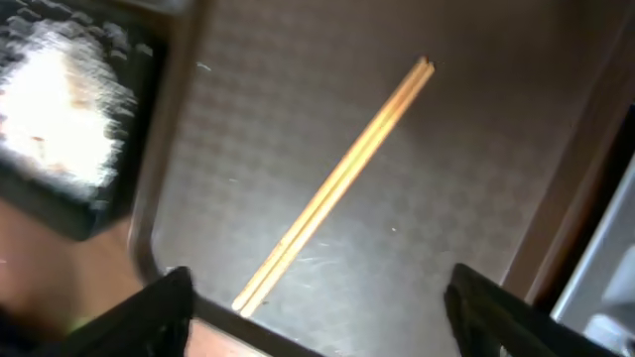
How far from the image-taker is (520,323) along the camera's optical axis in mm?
64

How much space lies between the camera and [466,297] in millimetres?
80

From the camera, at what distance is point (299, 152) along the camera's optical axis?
0.245 meters

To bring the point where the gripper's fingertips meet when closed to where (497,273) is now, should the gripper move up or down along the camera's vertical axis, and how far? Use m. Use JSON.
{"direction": "down", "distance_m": 0.031}

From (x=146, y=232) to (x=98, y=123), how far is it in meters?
0.107

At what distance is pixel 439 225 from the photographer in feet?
0.741

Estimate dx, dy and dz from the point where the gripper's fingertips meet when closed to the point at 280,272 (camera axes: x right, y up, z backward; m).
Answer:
(-0.027, -0.041, -0.163)

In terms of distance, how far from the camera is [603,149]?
19.8 centimetres

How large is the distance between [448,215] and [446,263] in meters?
0.034

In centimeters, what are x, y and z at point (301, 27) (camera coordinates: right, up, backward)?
(-1.0, 11.0, -23.5)

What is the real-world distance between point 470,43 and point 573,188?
115 millimetres

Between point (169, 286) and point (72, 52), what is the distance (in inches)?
12.24

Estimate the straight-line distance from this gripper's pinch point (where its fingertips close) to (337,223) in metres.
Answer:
0.149

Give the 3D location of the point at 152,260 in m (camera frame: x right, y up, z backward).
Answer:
(-0.146, -0.075, -0.289)

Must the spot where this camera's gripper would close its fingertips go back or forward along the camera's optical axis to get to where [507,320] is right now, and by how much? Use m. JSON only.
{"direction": "back", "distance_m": 0.029}

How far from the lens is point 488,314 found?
0.072 meters

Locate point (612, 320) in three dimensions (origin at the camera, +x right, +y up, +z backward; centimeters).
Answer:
(14.9, -7.2, -16.0)

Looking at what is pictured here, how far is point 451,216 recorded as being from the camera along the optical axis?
22.3 cm

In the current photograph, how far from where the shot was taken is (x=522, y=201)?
0.212 meters

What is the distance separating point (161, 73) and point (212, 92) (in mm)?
47

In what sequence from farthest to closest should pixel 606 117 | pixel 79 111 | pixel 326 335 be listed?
pixel 79 111
pixel 326 335
pixel 606 117

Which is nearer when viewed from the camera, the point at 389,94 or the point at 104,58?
the point at 389,94

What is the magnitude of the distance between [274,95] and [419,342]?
0.214 m

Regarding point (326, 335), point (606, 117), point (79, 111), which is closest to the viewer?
point (606, 117)

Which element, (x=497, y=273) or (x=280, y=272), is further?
(x=280, y=272)

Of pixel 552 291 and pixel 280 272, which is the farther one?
pixel 280 272

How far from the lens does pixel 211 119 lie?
0.259 metres
